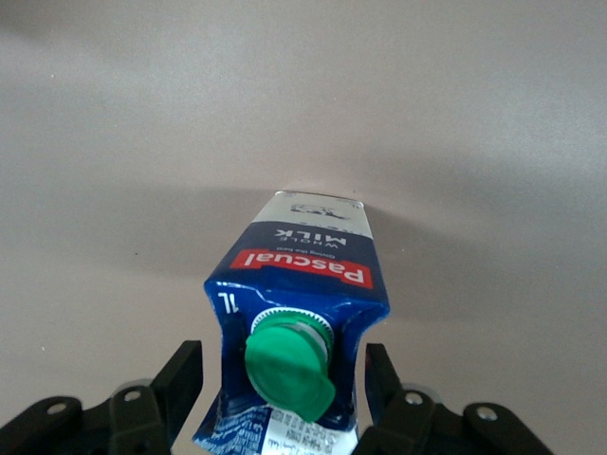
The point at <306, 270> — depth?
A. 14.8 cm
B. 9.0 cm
A
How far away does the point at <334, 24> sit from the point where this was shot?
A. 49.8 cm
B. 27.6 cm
B
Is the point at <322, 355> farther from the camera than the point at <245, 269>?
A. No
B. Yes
A
